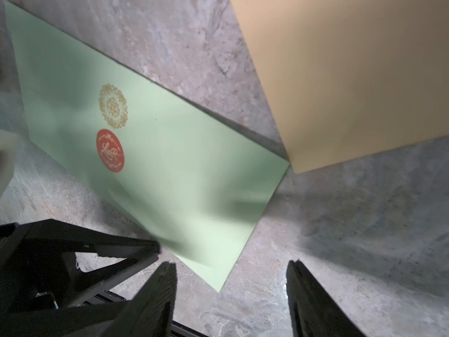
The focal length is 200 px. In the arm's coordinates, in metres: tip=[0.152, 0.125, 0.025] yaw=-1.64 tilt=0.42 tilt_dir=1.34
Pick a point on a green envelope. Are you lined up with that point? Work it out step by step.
Green envelope: pixel (185, 175)
Spot straight below the gripper: (247, 232)
Gap right in the image ≈ -0.041 m
Gap up in the image ≈ 0.025 m
Image right, in the arm's axes = (cos(yaw), sin(yaw)) = (cos(-1.64), sin(-1.64)) = (-0.069, -0.998)
Image up, in the arm's axes = (-sin(yaw), cos(yaw)) = (0.998, -0.069)
Move = gap right · image right + gap up · image up = -0.041 · (-0.069, -0.998) + 0.025 · (0.998, -0.069) = (0.028, 0.039) m
New position = tip + move = (0.152, 0.125) + (0.028, 0.039) = (0.180, 0.164) m
Distance to move = √(0.028² + 0.039²) = 0.048 m
Lined up (within 0.02 m)? 0.048 ≥ 0.02, so no
